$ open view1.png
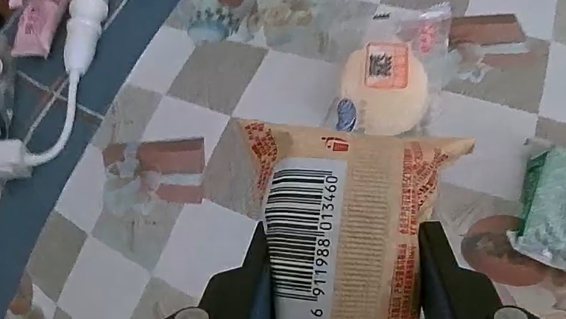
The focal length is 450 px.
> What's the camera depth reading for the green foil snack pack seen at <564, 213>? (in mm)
Maybe 216 mm.
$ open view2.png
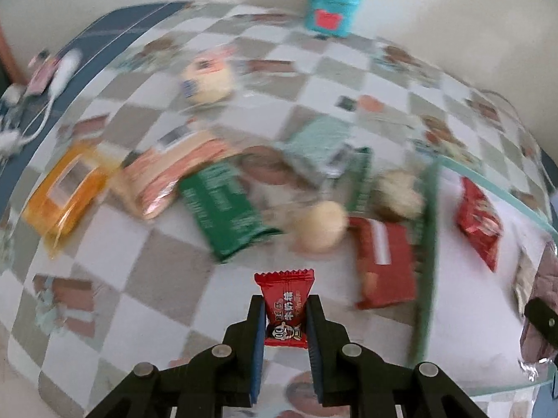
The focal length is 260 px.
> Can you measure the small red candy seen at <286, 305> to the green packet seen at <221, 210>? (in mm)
Straight line: 95 mm.
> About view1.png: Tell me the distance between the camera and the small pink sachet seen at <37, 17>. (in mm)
385 mm or so.
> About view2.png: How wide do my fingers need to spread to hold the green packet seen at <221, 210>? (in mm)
42 mm wide.
